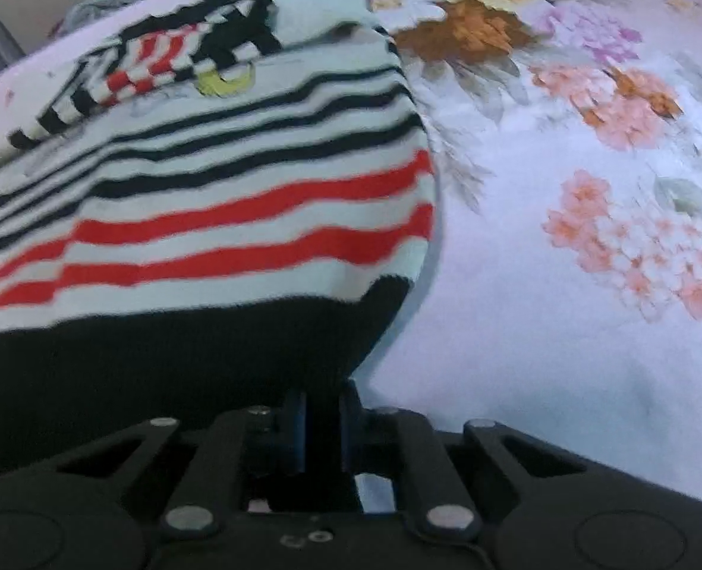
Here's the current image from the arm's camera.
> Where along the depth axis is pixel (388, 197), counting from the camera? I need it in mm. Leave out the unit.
204
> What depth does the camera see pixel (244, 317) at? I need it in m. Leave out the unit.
0.182
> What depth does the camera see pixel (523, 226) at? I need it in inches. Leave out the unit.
7.3
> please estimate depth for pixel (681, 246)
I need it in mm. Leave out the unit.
166
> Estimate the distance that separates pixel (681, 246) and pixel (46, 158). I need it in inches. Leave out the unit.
17.9
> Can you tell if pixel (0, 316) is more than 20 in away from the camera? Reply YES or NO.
NO
